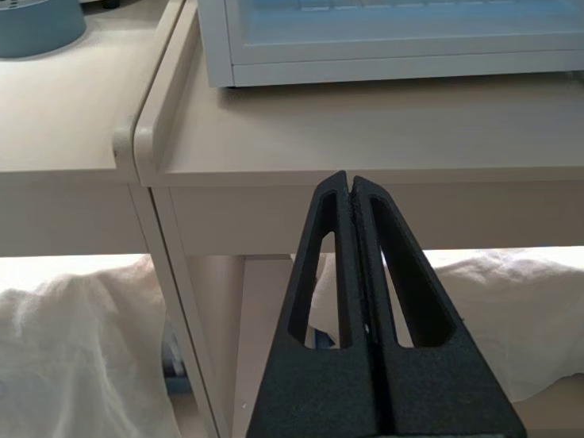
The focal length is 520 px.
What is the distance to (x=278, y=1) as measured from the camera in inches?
19.59

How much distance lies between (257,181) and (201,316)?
0.214 metres

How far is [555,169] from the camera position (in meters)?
0.403

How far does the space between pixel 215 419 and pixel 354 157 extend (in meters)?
0.464

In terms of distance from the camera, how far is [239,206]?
42.6cm

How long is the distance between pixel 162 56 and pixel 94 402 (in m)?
0.496

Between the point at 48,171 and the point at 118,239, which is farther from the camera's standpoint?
the point at 118,239

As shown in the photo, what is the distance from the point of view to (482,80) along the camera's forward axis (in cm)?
48.9

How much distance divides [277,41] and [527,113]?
225 mm

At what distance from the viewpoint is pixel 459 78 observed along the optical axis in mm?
491

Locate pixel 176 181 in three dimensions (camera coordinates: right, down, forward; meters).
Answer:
(-0.089, -0.029, 0.406)

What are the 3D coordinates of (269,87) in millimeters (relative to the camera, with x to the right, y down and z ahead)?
(-21, -123, 487)

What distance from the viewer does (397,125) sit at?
0.439 metres

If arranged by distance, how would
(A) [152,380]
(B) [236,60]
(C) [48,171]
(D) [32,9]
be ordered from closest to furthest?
(C) [48,171], (B) [236,60], (D) [32,9], (A) [152,380]

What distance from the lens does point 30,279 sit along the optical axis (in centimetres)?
70.8

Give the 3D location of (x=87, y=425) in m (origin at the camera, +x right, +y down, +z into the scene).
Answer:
(-0.286, 0.289, 0.740)

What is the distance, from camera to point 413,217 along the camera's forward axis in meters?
0.435

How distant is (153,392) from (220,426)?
0.351 feet

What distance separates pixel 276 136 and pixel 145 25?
26.9 centimetres

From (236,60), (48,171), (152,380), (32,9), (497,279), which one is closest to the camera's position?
(48,171)

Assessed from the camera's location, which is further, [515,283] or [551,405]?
[551,405]

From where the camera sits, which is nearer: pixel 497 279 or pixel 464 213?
pixel 464 213

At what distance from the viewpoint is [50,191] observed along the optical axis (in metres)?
0.416
